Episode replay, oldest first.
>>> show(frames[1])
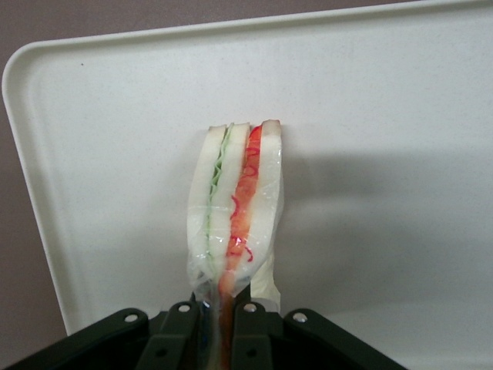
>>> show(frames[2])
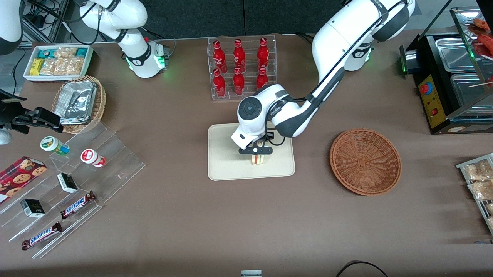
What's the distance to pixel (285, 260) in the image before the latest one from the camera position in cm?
22.6 cm.
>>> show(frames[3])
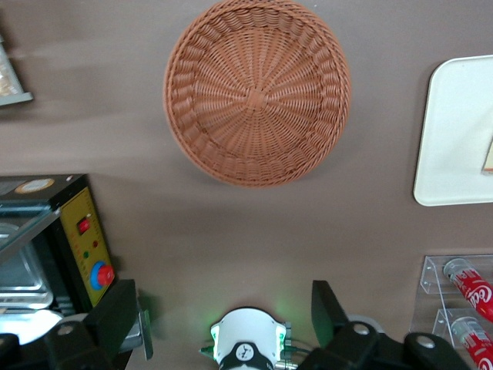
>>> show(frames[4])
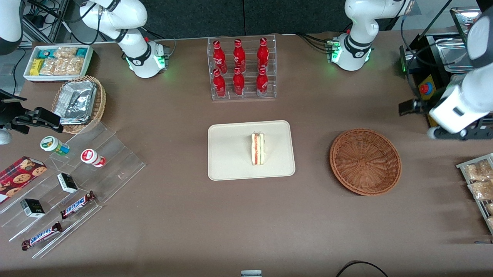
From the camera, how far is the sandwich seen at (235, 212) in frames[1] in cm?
14.6 cm.
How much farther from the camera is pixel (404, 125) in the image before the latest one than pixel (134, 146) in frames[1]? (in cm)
31.3 cm.
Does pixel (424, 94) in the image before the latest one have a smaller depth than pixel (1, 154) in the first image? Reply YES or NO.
NO.
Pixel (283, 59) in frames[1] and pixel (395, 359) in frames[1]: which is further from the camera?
Pixel (395, 359) in frames[1].
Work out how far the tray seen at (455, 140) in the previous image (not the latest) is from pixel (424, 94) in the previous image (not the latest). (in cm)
10.5 cm.
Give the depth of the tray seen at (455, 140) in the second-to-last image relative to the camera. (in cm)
53.1 cm.
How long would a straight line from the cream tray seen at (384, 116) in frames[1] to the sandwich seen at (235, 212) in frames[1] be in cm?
12.3 cm.
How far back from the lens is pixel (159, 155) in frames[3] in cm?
57.3 cm.
